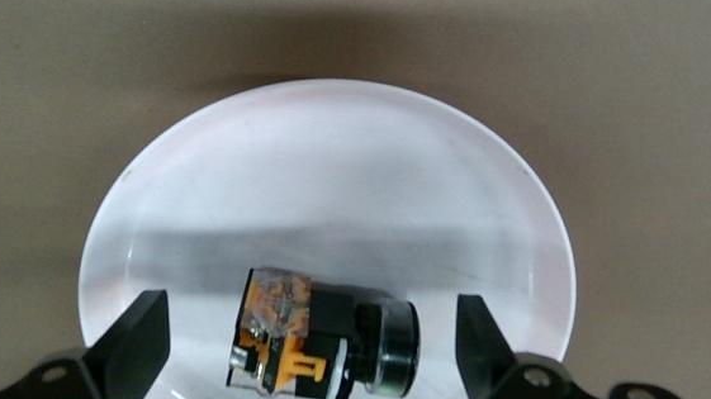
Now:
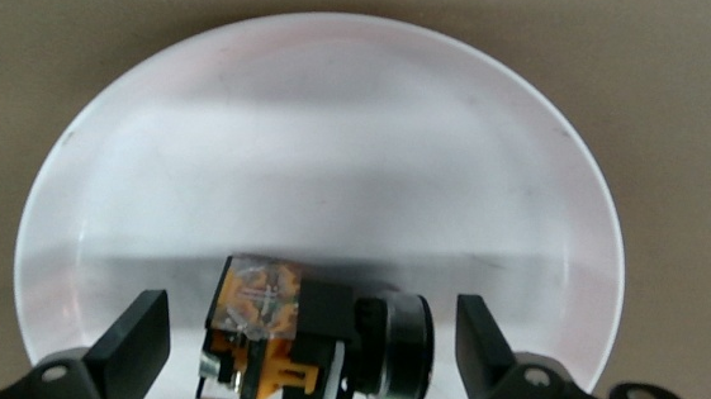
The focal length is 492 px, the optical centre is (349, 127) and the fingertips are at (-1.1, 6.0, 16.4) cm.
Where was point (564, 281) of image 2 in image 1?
[530, 290]
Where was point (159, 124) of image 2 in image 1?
[195, 161]
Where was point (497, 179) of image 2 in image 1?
[472, 206]
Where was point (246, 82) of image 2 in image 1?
[267, 128]
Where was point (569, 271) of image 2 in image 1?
[533, 282]
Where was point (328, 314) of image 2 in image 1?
[334, 317]
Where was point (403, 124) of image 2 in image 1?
[395, 162]
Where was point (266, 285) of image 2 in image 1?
[282, 293]
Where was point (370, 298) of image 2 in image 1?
[367, 304]
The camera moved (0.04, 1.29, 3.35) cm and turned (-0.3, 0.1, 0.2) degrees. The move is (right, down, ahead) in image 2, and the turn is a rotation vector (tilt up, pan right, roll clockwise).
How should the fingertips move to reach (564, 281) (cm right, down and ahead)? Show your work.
In image 1: (530, 290)
Lens distortion: small
Without the rotation = (530, 290) rotated by (0.3, -0.1, -0.2) degrees = (529, 286)
Parallax in x = 529 - 564 = -35 px
Pixels from centre = 529 - 349 = 180 px
Depth = (focal length * move right - pixels from centre * move ahead) / parallax = (492 * 0.04 - 180 * 3.35) / (-35) = (19.68 - 603) / (-35) = -583.32 / (-35) = 16.7 cm
Right of the camera = (x - centre x) * depth / focal length = (564 - 349) * 16.7 / 492 = 7.3 cm
Down from the camera = (y - centre y) * depth / focal length = (281 - 127) * 16.7 / 492 = 5.2 cm
Offset = (right, down, depth) - fingertips = (7.3, 5.2, 16.7) - (-1.1, 6.0, 16.4) = (8.4, -0.8, 0.3) cm
Between the fingers? no
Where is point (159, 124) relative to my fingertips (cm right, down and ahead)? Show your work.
In image 1: (195, 161)
Lens distortion: small
Without the rotation = (195, 161) rotated by (0.3, -0.1, -0.2) degrees = (194, 159)
Parallax in x = 194 - 159 = 35 px
Pixels from centre = 194 - 349 = -155 px
Depth = (focal length * move right - pixels from centre * move ahead) / parallax = (492 * 0.04 - (-155) * 3.35) / 35 = (19.68 - (-519.25)) / 35 = 538.93 / 35 = 15.4 cm
Right of the camera = (x - centre x) * depth / focal length = (159 - 349) * 15.4 / 492 = -5.9 cm
Down from the camera = (y - centre y) * depth / focal length = (124 - 127) * 15.4 / 492 = -0.1 cm
Offset = (right, down, depth) - fingertips = (-5.9, -0.1, 15.4) - (-1.1, 6.0, 16.4) = (-4.8, -6.1, -1.0) cm
Between the fingers? no
